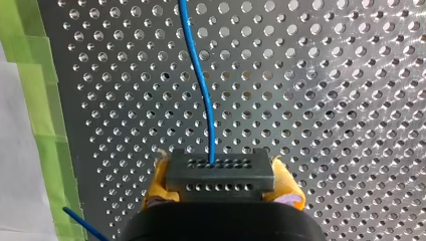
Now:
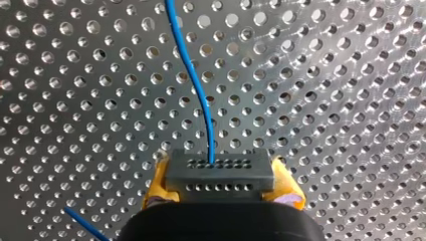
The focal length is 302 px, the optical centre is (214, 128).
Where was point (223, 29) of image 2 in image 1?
[281, 81]
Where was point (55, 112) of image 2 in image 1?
[147, 136]
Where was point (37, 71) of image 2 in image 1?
[138, 106]
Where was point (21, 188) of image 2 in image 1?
[110, 192]
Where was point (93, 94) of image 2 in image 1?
[177, 124]
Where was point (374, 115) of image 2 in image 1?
[400, 151]
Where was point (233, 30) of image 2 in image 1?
[289, 82]
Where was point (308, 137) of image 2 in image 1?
[345, 165]
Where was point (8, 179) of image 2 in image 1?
[101, 184]
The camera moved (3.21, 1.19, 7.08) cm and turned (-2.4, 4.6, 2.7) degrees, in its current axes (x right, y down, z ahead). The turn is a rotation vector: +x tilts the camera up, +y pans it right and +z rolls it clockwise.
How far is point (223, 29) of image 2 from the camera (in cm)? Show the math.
Same point in image 1: (281, 81)
Lens distortion: small
With the camera's turn undone = (281, 81) rotated by (2.4, -4.6, -2.7) degrees = (254, 66)
Parallax in y = 66 - 29 = 37 px
Pixels from centre = 66 - 128 = -62 px
Depth = (focal length * move down - pixels from centre * move ahead) / parallax = (302 * 1.19 - (-62) * 7.08) / 37 = (359.38 - (-438.96)) / 37 = 798.34 / 37 = 21.6 cm
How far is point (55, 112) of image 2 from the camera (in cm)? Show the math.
Same point in image 1: (147, 136)
Lens distortion: small
With the camera's turn undone = (147, 136) rotated by (2.4, -4.6, -2.7) degrees = (121, 127)
Parallax in x = 121 - 55 = 66 px
Pixels from centre = 121 - 214 = -93 px
Depth = (focal length * move right - pixels from centre * move ahead) / parallax = (302 * 3.21 - (-93) * 7.08) / 66 = (969.42 - (-658.44)) / 66 = 1627.86 / 66 = 24.7 cm
